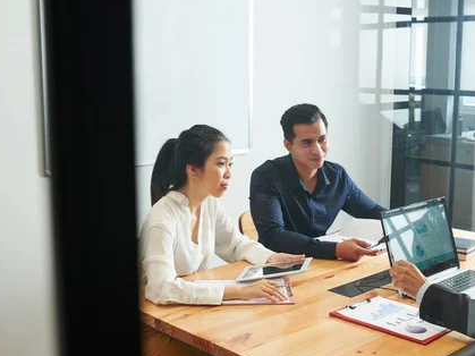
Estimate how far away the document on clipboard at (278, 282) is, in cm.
142.0
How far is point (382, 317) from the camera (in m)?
1.301
